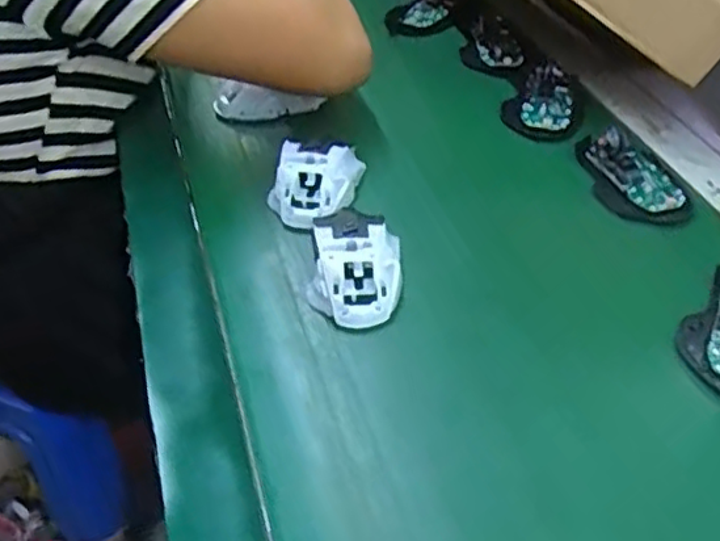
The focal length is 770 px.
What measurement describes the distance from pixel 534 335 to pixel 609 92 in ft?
1.095

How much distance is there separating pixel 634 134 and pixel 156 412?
1.534ft

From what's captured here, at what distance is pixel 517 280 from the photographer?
557mm

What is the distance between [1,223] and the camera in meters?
0.739

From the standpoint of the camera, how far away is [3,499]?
1091 millimetres

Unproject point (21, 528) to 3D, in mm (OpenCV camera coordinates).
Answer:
(-454, 346, 1028)

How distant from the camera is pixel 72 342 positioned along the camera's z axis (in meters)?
0.853

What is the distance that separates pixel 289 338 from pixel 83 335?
42.1cm

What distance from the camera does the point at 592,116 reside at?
71.1cm

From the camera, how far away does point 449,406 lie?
1.579 feet

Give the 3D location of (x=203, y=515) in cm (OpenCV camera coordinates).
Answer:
(-8.6, 13.4, 42.2)

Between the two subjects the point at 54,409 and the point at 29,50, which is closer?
the point at 29,50

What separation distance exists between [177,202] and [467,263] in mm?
242

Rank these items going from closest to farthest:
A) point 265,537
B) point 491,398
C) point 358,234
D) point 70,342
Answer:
point 265,537 → point 491,398 → point 358,234 → point 70,342

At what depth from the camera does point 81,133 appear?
69.7 centimetres

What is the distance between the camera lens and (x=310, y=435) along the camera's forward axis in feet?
1.495

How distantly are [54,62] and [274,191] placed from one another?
0.217 metres

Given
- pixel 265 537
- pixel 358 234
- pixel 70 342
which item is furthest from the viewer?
pixel 70 342

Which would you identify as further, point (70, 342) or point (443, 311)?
point (70, 342)

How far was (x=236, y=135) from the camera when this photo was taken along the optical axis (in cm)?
72.4

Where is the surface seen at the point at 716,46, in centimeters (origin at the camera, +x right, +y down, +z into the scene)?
(31.5, -19.7, 68.3)

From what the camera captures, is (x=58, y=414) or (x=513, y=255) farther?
(x=58, y=414)

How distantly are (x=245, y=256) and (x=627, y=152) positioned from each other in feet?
1.089
